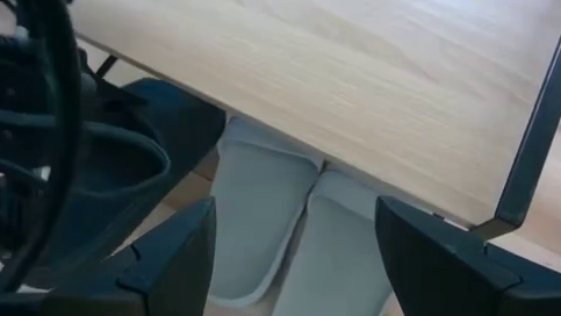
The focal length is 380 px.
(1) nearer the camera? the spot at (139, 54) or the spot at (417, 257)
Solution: spot at (417, 257)
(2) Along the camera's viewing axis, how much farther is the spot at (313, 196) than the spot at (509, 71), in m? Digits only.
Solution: 0.088
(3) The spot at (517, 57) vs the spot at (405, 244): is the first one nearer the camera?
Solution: No.
